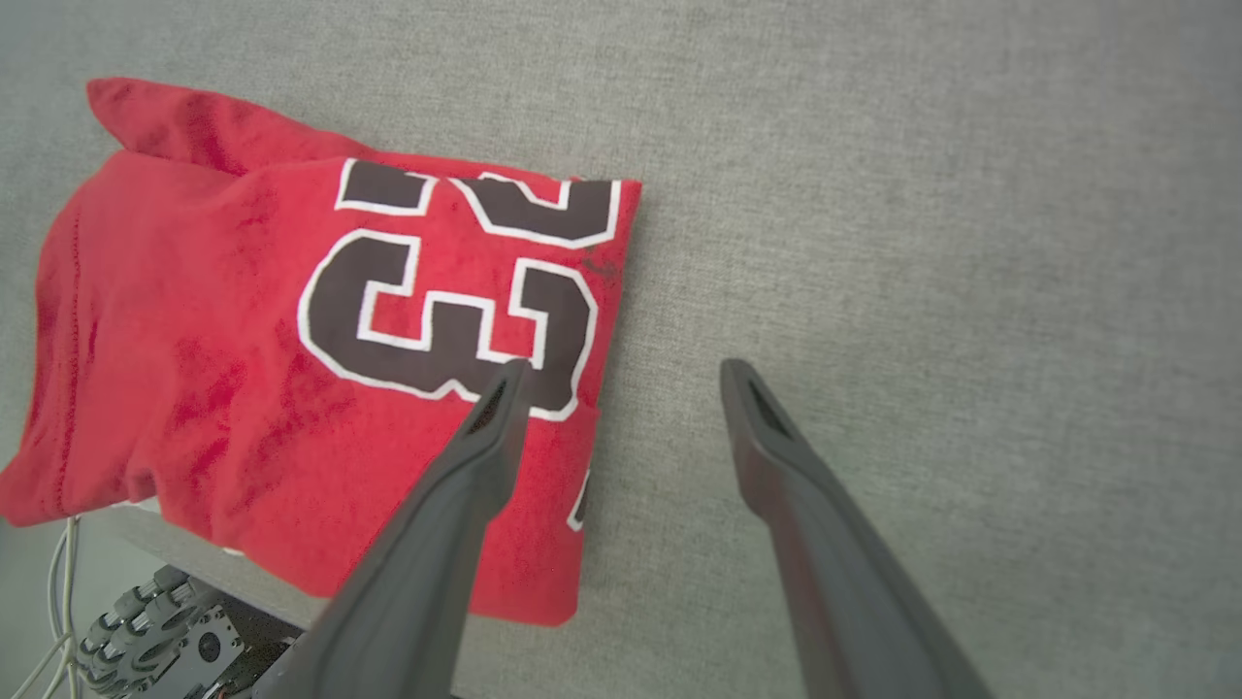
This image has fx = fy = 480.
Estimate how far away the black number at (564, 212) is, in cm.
13.6
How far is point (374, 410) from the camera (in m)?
0.130
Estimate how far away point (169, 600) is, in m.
0.378
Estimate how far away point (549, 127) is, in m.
0.173
